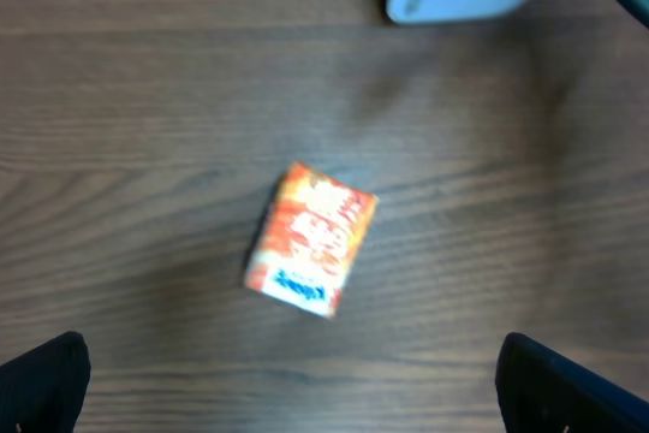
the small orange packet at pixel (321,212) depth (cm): 22
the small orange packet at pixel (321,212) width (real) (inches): 2
